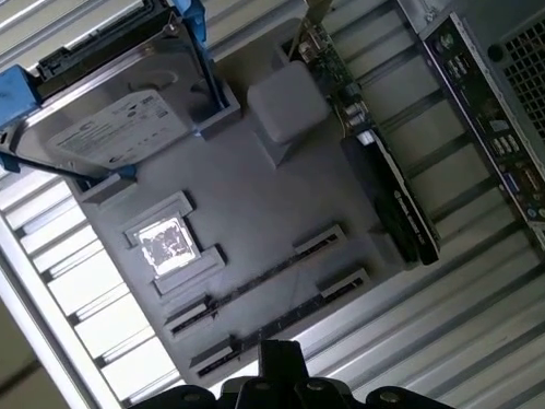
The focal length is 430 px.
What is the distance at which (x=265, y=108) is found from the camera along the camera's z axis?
0.615 ft

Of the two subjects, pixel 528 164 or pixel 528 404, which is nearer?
pixel 528 164

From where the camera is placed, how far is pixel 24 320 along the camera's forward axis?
0.32m

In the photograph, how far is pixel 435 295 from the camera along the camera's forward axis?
337mm

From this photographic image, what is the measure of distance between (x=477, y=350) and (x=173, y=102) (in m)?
0.29

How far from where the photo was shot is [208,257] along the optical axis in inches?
12.27

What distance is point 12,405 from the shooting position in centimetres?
102.8

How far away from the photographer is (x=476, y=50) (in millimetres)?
279

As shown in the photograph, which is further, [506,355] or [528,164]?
[506,355]

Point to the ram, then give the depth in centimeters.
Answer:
[256, 279], 32.2 centimeters

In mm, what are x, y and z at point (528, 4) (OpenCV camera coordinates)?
(129, -101, 228)

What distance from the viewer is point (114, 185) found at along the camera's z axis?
11.39 inches

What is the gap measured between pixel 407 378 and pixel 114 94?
29.4cm

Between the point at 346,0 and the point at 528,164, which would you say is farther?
the point at 346,0

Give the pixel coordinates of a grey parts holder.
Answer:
(260,206)

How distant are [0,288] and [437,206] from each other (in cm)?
34.3

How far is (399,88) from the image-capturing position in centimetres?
33.6

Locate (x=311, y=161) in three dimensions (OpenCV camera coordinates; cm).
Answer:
(2.9, -3.2, 32.4)

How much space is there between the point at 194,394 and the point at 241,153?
228 millimetres
